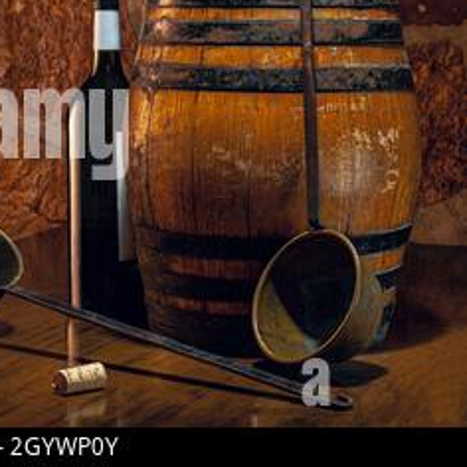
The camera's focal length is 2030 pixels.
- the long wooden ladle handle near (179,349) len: 0.30 meters
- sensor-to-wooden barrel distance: 1.73 meters
